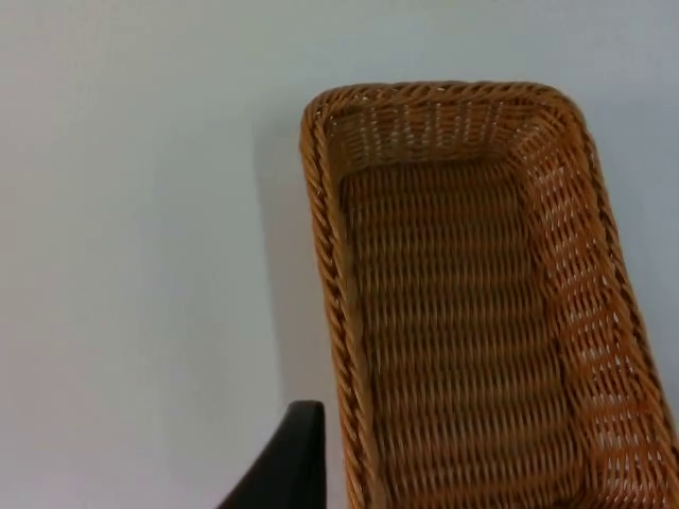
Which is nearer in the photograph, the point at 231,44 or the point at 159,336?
the point at 159,336

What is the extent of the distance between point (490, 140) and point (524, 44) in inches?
5.16

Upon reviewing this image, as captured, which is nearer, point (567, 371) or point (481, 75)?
point (567, 371)

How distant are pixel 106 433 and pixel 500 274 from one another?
0.856 ft

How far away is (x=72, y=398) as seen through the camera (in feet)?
1.237

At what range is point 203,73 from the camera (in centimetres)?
47.2

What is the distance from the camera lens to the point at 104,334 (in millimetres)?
393

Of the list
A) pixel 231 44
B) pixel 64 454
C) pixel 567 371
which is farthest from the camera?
pixel 231 44

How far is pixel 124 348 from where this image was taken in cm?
39.1

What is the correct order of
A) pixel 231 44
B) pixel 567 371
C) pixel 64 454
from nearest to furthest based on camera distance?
pixel 64 454 → pixel 567 371 → pixel 231 44

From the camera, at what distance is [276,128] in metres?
0.464

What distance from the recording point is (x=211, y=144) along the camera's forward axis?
1.481ft

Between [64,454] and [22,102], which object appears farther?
[22,102]

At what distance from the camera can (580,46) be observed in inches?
21.18

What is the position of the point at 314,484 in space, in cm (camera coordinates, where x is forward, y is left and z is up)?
(13.2, 0.6, -4.4)

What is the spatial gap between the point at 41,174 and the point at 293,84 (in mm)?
183

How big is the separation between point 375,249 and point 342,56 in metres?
0.166

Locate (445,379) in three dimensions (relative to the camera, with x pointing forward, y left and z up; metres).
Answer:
(0.397, -0.061, -0.069)

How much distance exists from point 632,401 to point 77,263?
0.339m

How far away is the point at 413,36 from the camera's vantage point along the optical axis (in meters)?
0.514

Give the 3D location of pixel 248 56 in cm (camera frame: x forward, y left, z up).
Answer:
(48.3, 7.1, 15.5)

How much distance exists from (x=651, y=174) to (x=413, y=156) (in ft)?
0.638

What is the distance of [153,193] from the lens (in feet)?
1.414
